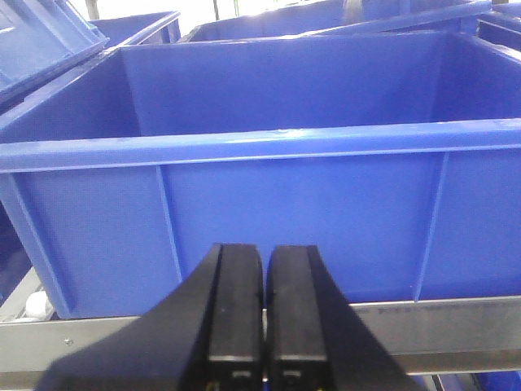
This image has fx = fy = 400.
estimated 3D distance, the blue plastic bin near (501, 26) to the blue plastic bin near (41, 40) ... 24.1 in
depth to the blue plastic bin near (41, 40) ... 19.3 in
